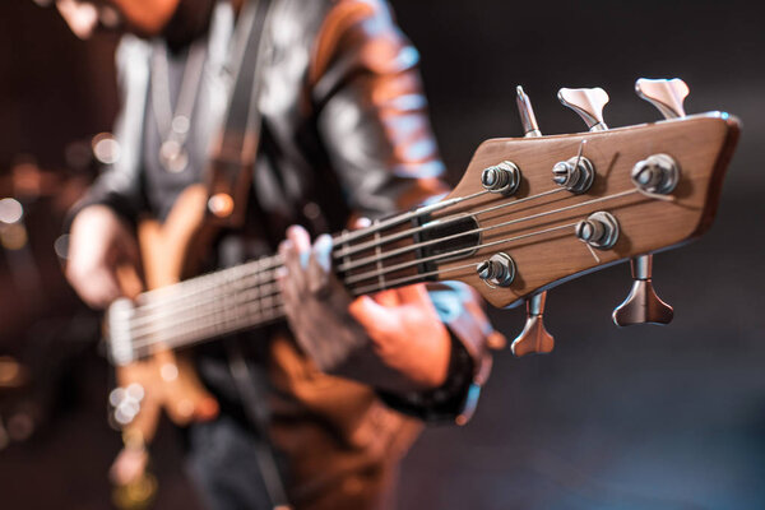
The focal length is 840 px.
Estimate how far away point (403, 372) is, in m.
1.217
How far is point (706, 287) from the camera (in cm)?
149.5
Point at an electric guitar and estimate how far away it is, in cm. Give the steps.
Position in the image: (453, 237)
Edges: (111, 349), (733, 145)
Apparent size = √((733 − 111)² + (349 − 145)²) = 655 px
Actual size ≈ 75.0 cm
Distance = focal length × actual size / apparent size = 840 × 75.0 / 655 = 96.2 cm
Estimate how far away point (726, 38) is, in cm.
125.4
